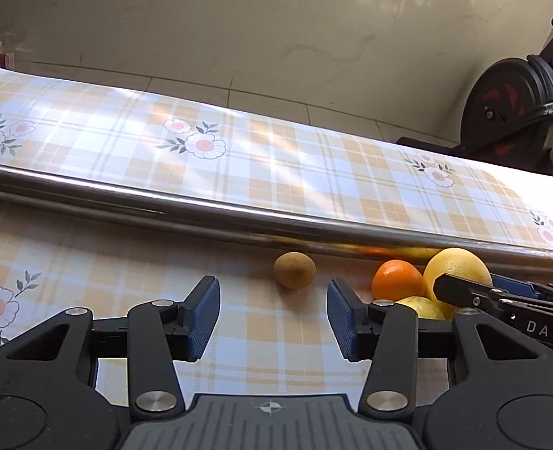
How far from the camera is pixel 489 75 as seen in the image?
3.968 feet

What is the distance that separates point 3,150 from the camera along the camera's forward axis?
28.2cm

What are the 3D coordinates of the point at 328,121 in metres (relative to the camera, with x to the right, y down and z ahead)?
(0.197, -0.389, 1.446)

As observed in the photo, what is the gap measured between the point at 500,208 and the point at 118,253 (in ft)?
1.379

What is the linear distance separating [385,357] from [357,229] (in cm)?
21.8

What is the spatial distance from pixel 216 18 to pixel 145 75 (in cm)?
34.4

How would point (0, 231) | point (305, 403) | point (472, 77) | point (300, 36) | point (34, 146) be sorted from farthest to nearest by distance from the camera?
1. point (472, 77)
2. point (300, 36)
3. point (34, 146)
4. point (0, 231)
5. point (305, 403)

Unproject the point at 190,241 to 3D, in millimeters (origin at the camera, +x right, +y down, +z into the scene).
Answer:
(-61, 12, 278)

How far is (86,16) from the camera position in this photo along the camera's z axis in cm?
111.9

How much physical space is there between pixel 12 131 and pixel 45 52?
1.221 metres

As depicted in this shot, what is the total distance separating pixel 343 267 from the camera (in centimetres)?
29.8

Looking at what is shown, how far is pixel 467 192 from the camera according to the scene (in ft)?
1.405

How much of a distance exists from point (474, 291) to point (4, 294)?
29.3cm

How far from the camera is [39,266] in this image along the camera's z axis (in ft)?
0.744

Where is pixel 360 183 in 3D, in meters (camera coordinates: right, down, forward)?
(0.084, -0.041, 0.384)

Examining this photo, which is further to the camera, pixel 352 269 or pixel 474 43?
pixel 474 43

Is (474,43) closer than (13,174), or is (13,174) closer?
(13,174)

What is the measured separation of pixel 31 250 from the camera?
232 mm

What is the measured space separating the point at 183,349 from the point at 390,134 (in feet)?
5.041

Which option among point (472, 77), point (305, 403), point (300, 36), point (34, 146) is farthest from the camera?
point (472, 77)

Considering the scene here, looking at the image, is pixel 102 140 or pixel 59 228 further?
pixel 102 140

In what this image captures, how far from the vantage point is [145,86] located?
130.5cm

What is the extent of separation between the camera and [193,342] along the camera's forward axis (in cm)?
10.0
